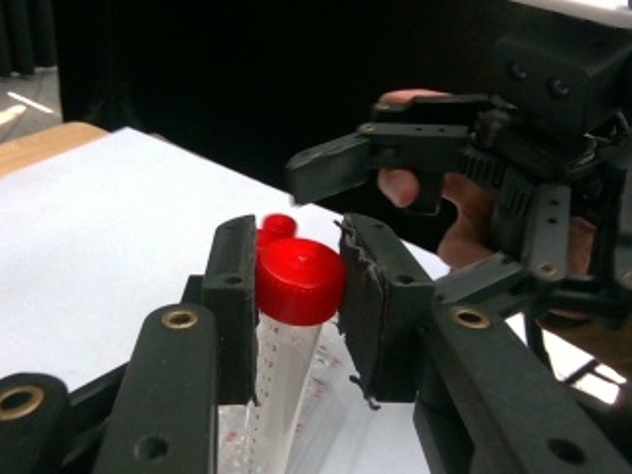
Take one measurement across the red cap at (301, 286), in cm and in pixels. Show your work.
True size: about 1.8 cm
Edges: (301, 239), (301, 324)
Apparent size = 324 - 239 = 85 px
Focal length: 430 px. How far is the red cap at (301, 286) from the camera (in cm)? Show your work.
Depth = focal length * true size / apparent size = 430 * 1.8 / 85 = 9.1 cm
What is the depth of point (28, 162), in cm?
52.3
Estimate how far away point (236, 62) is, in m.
1.131
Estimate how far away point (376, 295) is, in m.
0.070
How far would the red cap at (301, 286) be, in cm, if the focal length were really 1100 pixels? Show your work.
Depth = focal length * true size / apparent size = 1100 * 1.8 / 85 = 23.3 cm
